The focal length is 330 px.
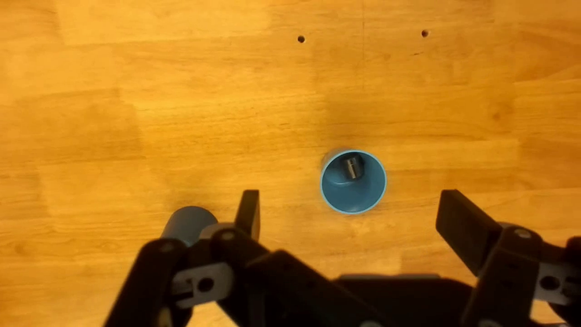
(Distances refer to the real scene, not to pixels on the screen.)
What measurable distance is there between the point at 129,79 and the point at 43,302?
36.2 centimetres

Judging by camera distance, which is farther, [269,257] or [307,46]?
[307,46]

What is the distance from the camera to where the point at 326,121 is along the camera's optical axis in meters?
0.45

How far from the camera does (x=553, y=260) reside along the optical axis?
0.11 meters

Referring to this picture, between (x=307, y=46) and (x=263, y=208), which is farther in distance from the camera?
(x=263, y=208)

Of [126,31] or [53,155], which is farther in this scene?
[53,155]

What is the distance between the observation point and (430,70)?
43.1 centimetres

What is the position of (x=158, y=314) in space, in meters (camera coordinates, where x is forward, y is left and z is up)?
(0.080, 0.032, -0.036)

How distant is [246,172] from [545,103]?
409 millimetres

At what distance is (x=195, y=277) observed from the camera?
0.356ft

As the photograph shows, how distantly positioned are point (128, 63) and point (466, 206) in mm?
435

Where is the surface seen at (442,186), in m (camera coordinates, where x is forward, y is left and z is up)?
(0.464, -0.210, -0.030)

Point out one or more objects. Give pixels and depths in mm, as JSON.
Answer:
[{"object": "cup", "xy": [352, 197], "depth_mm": 432}, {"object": "small silver metal block", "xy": [354, 166], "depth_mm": 449}]

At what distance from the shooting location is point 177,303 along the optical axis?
4.14 inches

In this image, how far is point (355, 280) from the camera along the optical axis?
94 mm

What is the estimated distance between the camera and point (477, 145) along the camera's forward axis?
451 mm

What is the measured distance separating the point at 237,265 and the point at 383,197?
0.40 m

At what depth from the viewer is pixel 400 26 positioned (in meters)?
0.42
